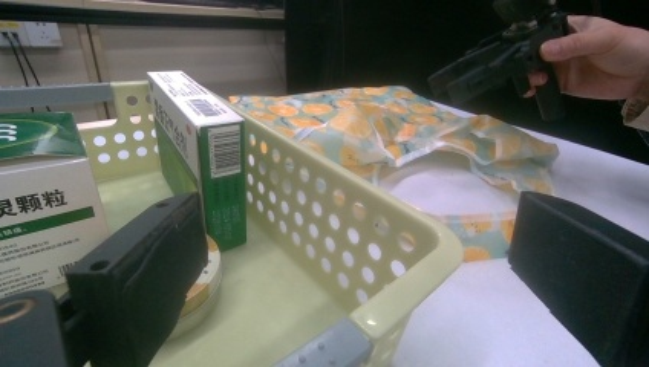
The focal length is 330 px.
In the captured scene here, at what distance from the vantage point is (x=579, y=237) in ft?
0.22

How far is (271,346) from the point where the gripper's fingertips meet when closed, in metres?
0.10

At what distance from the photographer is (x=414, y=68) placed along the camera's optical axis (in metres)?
1.05

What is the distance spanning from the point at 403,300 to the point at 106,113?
1.58 meters

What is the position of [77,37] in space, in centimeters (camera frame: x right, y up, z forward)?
(-88.1, 52.1, 117.6)

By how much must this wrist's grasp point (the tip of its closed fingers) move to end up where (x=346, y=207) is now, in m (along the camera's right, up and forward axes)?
(0.002, -0.006, 0.061)

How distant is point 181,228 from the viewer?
0.268 ft

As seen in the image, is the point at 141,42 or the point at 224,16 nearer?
the point at 224,16

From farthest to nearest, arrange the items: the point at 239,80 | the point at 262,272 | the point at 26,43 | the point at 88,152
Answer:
the point at 239,80, the point at 26,43, the point at 88,152, the point at 262,272

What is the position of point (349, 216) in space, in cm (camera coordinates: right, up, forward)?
(1.4, -1.8, 17.4)

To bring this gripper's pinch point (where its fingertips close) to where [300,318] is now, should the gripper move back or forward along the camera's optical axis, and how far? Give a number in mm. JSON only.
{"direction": "forward", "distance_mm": 74}

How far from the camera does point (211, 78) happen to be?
1592 millimetres

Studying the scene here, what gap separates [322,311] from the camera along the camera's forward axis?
0.19 m

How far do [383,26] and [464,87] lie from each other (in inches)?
36.78

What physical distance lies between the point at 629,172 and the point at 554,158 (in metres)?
0.12

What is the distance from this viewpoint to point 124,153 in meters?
0.30

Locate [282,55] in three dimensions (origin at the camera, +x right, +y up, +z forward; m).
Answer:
(-0.220, 0.686, 1.785)

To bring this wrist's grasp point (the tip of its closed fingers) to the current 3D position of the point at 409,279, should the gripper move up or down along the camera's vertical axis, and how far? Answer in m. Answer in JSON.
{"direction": "down", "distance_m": 0.026}

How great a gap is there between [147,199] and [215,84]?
1480 millimetres

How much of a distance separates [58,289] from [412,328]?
202mm

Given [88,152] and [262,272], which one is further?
[88,152]

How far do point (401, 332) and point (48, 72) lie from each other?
1.50 metres

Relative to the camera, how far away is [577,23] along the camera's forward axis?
0.32 meters

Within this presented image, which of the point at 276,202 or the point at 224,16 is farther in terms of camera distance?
the point at 224,16

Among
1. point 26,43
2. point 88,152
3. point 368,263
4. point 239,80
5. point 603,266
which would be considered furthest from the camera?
point 239,80

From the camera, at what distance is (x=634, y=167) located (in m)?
0.44

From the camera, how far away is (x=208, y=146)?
186 mm
